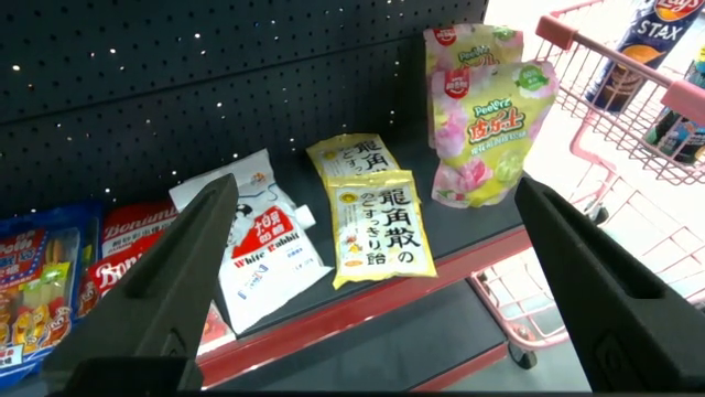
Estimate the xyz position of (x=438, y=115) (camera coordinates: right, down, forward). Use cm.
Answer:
(11.1, -11.6, 45.9)

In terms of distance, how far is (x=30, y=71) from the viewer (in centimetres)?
40.8

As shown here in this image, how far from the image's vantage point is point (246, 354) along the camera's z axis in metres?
0.42

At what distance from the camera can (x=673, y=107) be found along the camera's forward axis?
0.41 meters

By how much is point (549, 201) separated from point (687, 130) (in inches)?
18.96

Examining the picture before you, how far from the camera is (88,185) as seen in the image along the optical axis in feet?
1.70

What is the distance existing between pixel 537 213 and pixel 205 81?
19.32 inches

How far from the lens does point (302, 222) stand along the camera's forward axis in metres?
0.50

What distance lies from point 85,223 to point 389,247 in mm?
424

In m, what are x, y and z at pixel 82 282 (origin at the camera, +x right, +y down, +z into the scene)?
(-0.335, 0.095, 0.445)

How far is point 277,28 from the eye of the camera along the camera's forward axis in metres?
0.48

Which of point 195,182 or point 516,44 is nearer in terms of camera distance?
point 195,182

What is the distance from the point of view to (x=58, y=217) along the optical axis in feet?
1.62

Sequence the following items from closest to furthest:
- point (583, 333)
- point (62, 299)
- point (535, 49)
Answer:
point (583, 333)
point (62, 299)
point (535, 49)

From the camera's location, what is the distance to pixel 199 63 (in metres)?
0.47

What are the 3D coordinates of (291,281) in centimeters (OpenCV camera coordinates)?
(-7.5, 9.4, 44.6)

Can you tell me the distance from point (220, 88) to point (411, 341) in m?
0.64

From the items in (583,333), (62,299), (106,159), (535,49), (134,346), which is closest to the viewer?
(134,346)

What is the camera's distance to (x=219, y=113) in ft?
1.73

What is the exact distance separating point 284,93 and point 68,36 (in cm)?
26.2

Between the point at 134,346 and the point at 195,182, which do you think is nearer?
the point at 134,346

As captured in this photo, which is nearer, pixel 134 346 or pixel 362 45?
pixel 134 346

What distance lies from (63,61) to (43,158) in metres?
0.14
